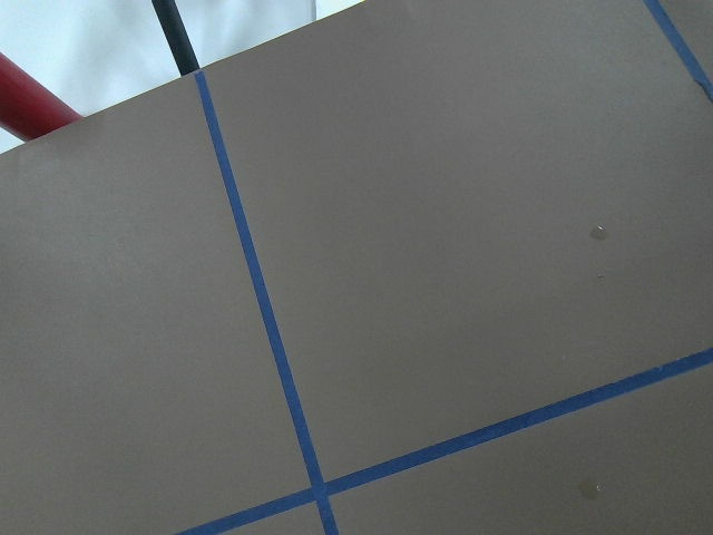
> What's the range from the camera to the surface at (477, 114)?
It's about 45 cm away.
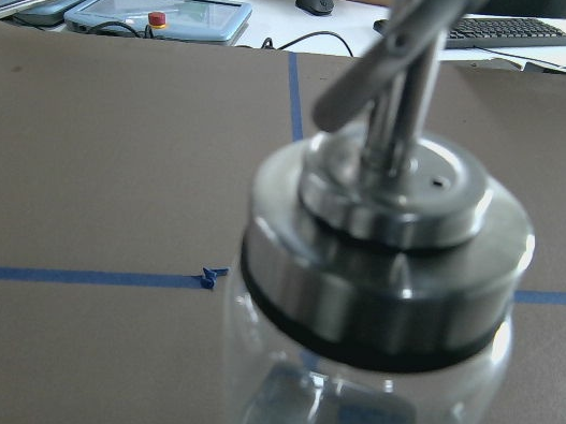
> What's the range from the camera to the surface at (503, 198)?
It's about 9 cm away.
